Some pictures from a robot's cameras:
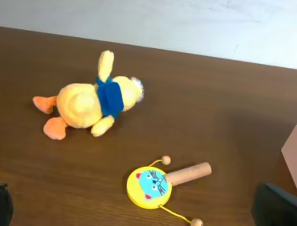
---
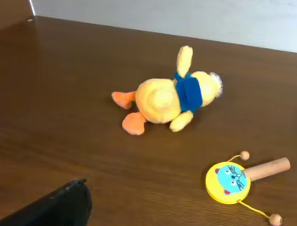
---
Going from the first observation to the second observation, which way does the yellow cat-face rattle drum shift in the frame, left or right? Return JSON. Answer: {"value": "right"}
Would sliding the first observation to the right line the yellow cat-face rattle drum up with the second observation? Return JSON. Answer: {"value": "yes"}
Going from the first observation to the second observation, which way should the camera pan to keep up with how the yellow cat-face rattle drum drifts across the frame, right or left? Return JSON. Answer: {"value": "right"}
